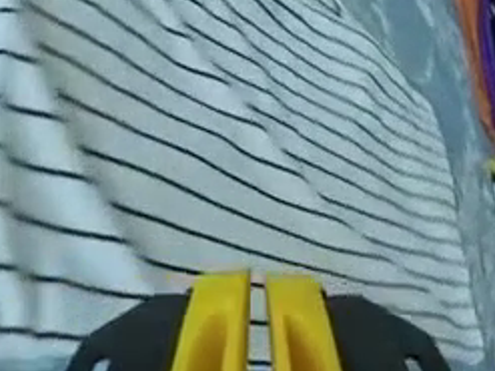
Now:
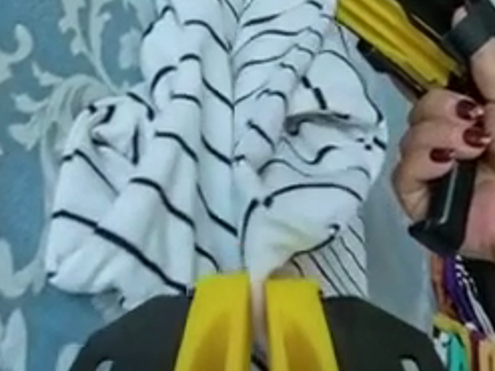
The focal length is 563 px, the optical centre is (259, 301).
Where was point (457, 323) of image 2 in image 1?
out of view
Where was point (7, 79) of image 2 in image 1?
out of view
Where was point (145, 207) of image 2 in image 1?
out of view
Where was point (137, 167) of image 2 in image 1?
out of view
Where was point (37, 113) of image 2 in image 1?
out of view
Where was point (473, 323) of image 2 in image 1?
out of view
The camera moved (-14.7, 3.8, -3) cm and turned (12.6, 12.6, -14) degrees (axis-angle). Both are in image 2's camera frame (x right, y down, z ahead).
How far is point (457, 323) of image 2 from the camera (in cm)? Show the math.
Match in image 1: out of view, so can't triangulate
Depth by eye ≈ 136.4 cm
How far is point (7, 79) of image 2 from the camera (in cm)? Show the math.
Match in image 1: out of view, so can't triangulate
Depth by eye ≈ 21.7 cm
